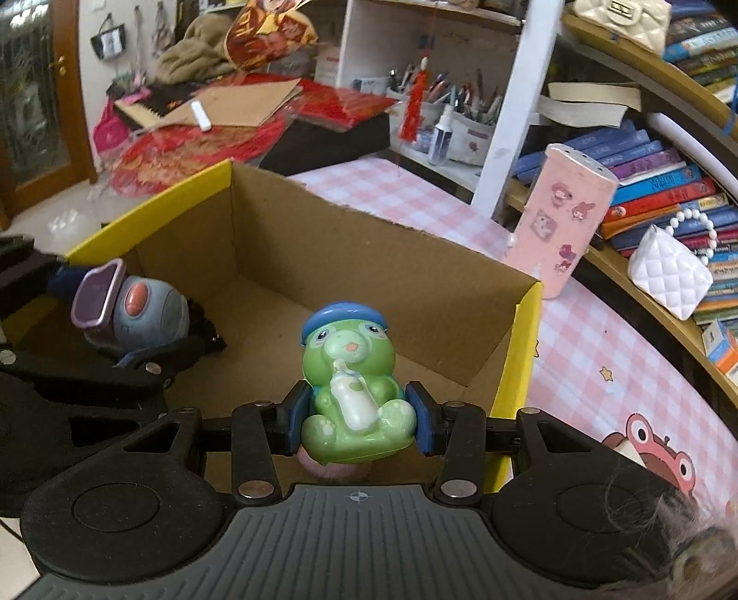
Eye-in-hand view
What's the range from the camera to the spot at pixel (245,47)? around 0.593m
From where this photo was taken, how far away is the spot at pixel (206,133)? around 0.499m
Which is further off, the spot at pixel (563,215) or the spot at pixel (244,459)? the spot at pixel (563,215)
